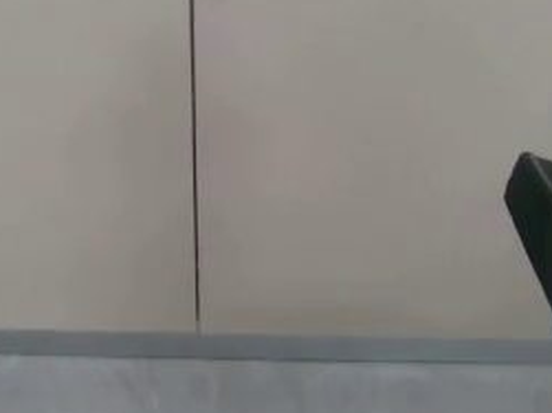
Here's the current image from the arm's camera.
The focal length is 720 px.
For the point at <115, 233> and the point at <344, 80>, which is farther from the camera? Answer: The point at <115, 233>.
For the point at <377, 354> and the double cabinet doors seen at <194, 53>, which is farther from the camera? Answer: The point at <377, 354>.
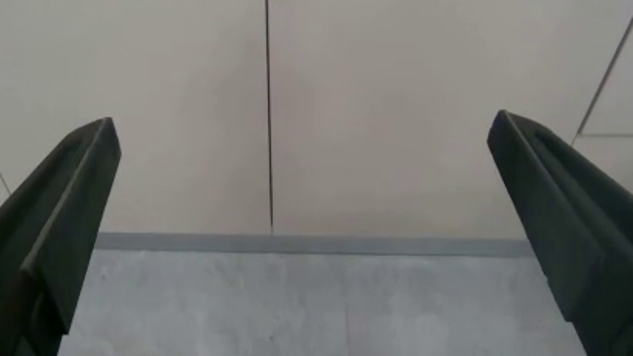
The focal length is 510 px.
For the grey floor seen at <287, 318> and the point at <525, 70>, which is farther from the camera? Answer: The grey floor seen at <287, 318>.
For the point at <294, 161> and the point at <424, 65>, which is farther from the camera? Answer: The point at <294, 161>.
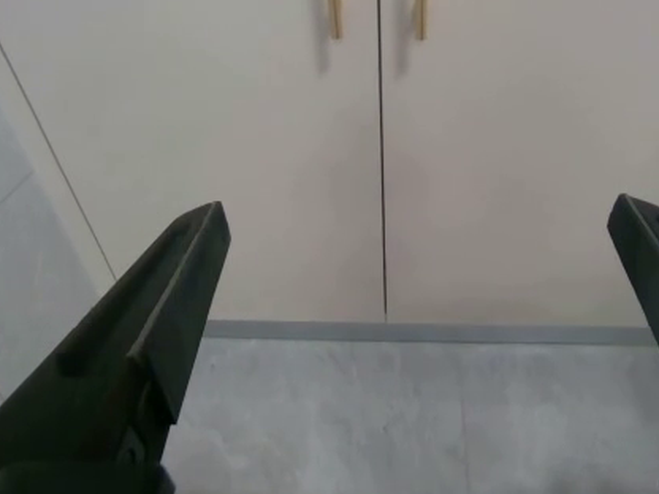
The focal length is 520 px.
For the point at <89, 98> and the grey tiled floor seen at <401, 421>, which is farther from the camera? Answer: The grey tiled floor seen at <401, 421>.
For the point at <338, 133> and the point at <422, 401>, which is farther from the camera? Answer: The point at <422, 401>.
